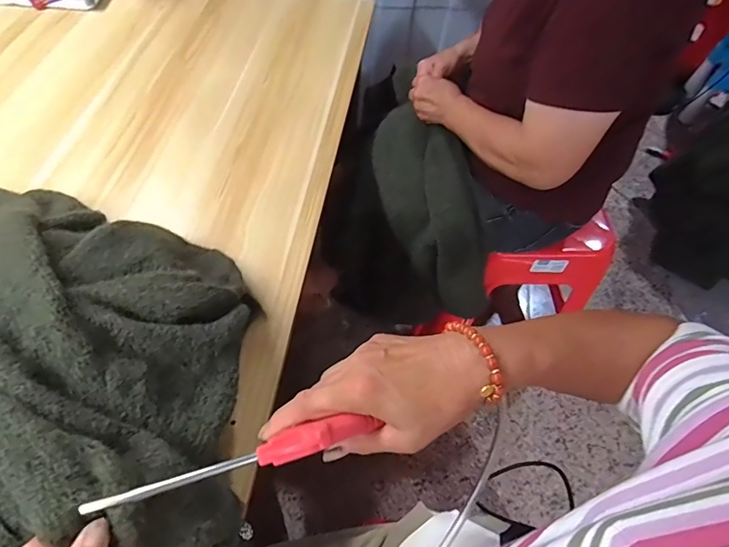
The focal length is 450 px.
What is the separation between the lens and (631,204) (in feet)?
5.376

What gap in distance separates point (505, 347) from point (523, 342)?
1.7 centimetres

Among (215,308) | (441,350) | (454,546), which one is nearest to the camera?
(441,350)

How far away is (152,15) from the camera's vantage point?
2.843 ft

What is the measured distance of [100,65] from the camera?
0.782m

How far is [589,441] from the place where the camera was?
1175 millimetres

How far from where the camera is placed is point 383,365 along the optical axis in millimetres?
302

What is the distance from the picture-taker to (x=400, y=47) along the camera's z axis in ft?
3.666

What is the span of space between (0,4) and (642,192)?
1.908 m

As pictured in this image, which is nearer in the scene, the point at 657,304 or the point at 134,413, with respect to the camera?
the point at 134,413

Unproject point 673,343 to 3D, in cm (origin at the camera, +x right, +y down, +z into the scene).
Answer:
(23.2, 5.3, 34.7)

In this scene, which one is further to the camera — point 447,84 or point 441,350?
point 447,84

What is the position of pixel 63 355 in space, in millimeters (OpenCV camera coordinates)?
(-236, 65, 350)

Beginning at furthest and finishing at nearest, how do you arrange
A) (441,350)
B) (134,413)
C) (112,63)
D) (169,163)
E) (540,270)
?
1. (540,270)
2. (112,63)
3. (169,163)
4. (134,413)
5. (441,350)

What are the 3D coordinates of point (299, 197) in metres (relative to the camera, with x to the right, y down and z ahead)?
(-0.092, -0.106, 0.637)

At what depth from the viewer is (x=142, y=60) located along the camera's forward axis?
31.13 inches

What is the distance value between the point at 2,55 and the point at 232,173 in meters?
0.505

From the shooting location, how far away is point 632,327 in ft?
1.228

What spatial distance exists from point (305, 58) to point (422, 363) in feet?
2.260

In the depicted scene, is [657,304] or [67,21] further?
[657,304]

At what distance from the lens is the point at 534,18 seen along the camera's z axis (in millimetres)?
538

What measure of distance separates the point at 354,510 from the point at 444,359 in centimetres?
90.7

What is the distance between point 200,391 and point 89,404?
8.8 centimetres
